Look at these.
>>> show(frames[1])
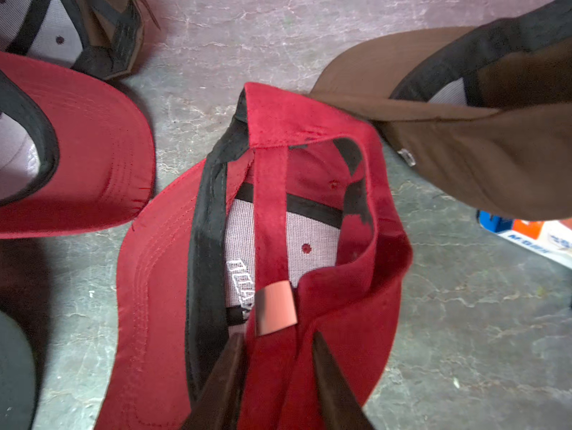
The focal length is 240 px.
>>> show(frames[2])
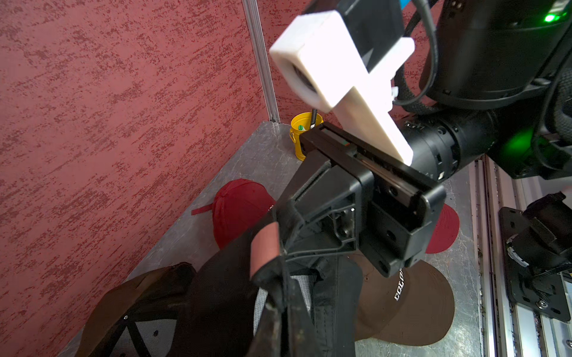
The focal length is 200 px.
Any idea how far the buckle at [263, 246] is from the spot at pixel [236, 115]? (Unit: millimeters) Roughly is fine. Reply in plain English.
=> Measured point to point, the buckle at [263, 246] and the spot at pixel [236, 115] are 675 millimetres apart.
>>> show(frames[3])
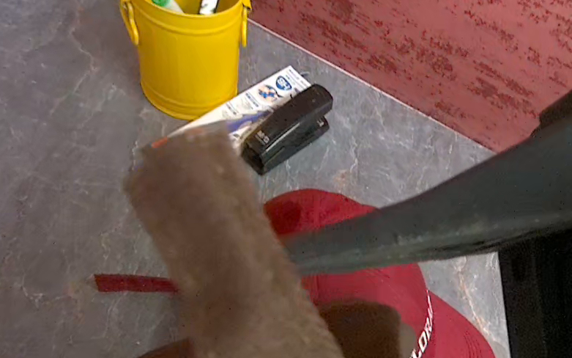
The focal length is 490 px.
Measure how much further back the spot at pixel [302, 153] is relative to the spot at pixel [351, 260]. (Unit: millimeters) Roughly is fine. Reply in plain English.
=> Along the optical axis, the spot at pixel [302, 153] is offset behind the spot at pixel [351, 260] by 442 millimetres.
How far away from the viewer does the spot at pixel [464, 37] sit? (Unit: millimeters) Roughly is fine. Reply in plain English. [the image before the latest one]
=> Looking through the camera, the spot at pixel [464, 37] is about 109 millimetres away.
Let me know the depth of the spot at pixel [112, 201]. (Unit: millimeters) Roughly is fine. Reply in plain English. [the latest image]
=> Looking through the camera, the spot at pixel [112, 201] is about 477 millimetres away.
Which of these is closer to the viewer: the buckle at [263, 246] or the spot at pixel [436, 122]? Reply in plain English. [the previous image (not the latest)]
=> Of the buckle at [263, 246] and the spot at pixel [436, 122], the camera is closer to the buckle at [263, 246].
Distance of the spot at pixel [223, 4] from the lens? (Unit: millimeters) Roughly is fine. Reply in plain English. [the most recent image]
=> Relative to the camera, the spot at pixel [223, 4] sits at a depth of 512 millimetres.
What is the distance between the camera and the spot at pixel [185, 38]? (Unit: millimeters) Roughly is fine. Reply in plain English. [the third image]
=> The spot at pixel [185, 38] has a depth from the camera of 470 millimetres.
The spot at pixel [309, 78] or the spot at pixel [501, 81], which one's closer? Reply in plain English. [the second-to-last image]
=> Weighing the spot at pixel [501, 81] against the spot at pixel [309, 78] for camera distance, the nearer is the spot at pixel [309, 78].
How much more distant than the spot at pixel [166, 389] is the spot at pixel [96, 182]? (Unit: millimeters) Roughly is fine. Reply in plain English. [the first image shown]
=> The camera's distance to the spot at pixel [96, 182] is greater than its distance to the spot at pixel [166, 389] by 39 millimetres.
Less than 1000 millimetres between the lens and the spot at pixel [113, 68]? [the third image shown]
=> Yes
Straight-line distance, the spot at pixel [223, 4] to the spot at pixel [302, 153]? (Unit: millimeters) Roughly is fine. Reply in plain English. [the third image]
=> Measured point to point, the spot at pixel [223, 4] and the spot at pixel [302, 153] are 146 millimetres apart.
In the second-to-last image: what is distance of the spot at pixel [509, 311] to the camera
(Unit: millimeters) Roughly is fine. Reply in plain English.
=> From where the picture was taken, the spot at pixel [509, 311] is about 344 millimetres away.
